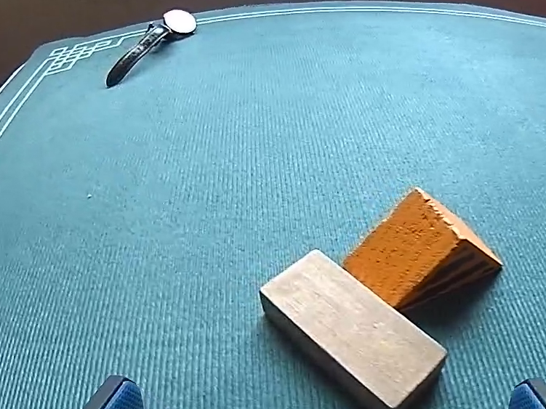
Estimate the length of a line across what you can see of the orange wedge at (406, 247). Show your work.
Physical size ~ 3.6 cm
Opposite edges: (381, 222), (451, 291)
Size in pixels = sqrt((451 - 381)**2 + (291 - 222)**2) = 98 px
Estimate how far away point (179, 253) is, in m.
0.174
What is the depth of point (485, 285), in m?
0.164
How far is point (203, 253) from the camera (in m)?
0.174
